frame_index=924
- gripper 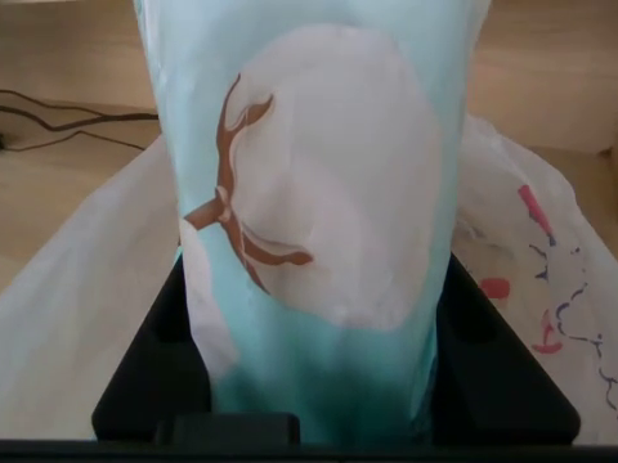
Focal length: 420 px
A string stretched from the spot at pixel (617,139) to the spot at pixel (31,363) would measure 442 mm.
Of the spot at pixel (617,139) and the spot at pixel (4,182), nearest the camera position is the spot at pixel (617,139).
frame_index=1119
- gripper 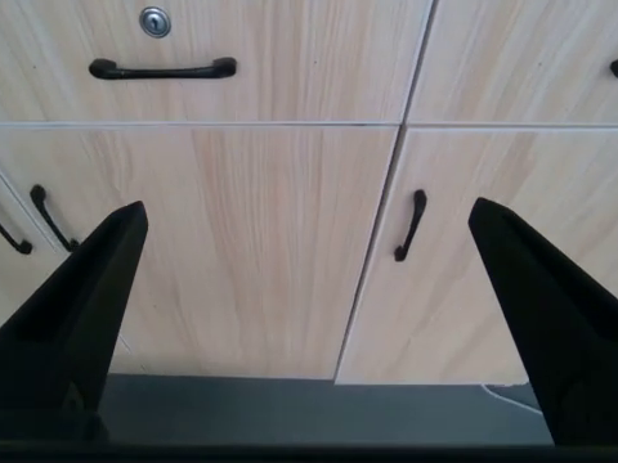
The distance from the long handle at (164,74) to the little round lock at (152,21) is 40 mm.
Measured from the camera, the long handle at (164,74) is 338 mm away.
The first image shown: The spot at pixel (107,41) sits 491 mm from the camera.
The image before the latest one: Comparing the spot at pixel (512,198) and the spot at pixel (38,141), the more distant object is the spot at pixel (38,141).
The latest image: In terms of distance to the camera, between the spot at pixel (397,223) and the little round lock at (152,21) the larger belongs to the spot at pixel (397,223).
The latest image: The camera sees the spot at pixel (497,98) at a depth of 396 mm.
